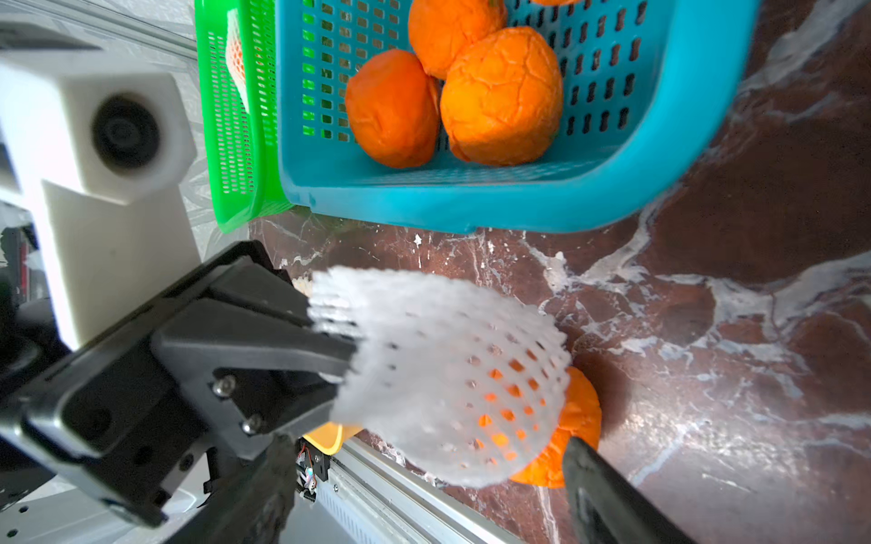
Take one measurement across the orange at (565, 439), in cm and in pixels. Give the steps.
Actual span: about 5.6 cm
Edge pixels: (542, 486), (593, 387)
Apparent span = sqrt((593 - 542)^2 + (486 - 387)^2) = 111 px
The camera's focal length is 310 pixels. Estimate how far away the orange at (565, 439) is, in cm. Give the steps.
Distance from the camera = focal length * actual span / apparent span = 310 * 5.6 / 111 = 15.6 cm
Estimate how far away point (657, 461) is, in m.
0.160
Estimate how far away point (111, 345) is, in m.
0.099
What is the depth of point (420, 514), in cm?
30.6
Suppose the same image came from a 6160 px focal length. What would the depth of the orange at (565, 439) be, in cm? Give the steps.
Distance from the camera = focal length * actual span / apparent span = 6160 * 5.6 / 111 = 310.8 cm
